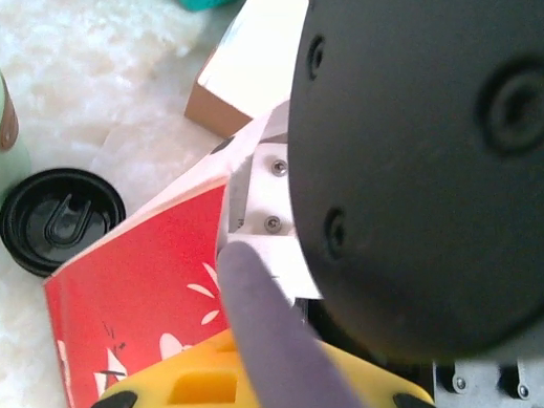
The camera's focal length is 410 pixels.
How far off is pixel (220, 178) from the loose black lid located at (60, 221)?
1) 5 centimeters 2) 12 centimeters 3) 3 centimeters 4) 25 centimeters
Answer: 4) 25 centimeters
distance camera the loose black lid located at (60, 221)
1) 17 centimeters 2) 33 centimeters
Answer: 2) 33 centimeters
Which lies at the greater depth: pixel (19, 222) or pixel (223, 101)?
1) pixel (19, 222) 2) pixel (223, 101)
Answer: 2) pixel (223, 101)
From this vantage point, how far off is pixel (407, 390)?
1) 7 centimeters 2) 37 centimeters 3) 12 centimeters 4) 21 centimeters
Answer: 1) 7 centimeters
Tell me the distance from the viewpoint to pixel (139, 16).
1) 45 centimeters 2) 86 centimeters
Answer: 1) 45 centimeters
